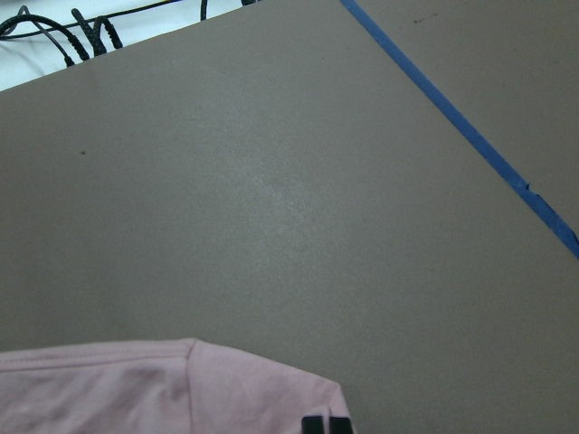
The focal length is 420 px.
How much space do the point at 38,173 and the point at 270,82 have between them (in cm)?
15.5

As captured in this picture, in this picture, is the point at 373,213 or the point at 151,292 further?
the point at 373,213

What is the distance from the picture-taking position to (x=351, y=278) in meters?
0.215

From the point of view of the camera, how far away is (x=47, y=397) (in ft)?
0.612

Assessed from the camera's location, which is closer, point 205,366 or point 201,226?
point 205,366

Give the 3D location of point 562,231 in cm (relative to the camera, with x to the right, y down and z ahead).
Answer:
(14.8, 0.8, 22.7)

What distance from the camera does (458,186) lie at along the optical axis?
0.242m

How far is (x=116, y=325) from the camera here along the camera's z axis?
20.3 centimetres

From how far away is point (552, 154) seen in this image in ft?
0.828

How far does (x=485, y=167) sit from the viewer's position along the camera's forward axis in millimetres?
248

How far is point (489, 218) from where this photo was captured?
0.231 meters

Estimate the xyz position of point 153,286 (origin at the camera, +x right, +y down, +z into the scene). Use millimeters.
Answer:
(-70, 36, 213)

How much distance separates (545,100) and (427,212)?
123mm

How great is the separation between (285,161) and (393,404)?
0.143 meters

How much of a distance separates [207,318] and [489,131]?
7.98 inches

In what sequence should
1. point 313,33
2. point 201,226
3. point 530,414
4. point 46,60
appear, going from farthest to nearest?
point 46,60 → point 313,33 → point 201,226 → point 530,414

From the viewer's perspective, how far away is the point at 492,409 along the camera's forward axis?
0.184m

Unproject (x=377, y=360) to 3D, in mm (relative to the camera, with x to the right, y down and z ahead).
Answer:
(41, 67, 195)

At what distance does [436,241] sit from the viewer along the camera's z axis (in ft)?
0.737

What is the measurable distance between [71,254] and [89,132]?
0.085 meters

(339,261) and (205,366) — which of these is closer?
(205,366)

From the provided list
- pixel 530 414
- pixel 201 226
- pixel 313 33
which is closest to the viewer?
pixel 530 414

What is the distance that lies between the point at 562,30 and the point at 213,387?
34.1cm
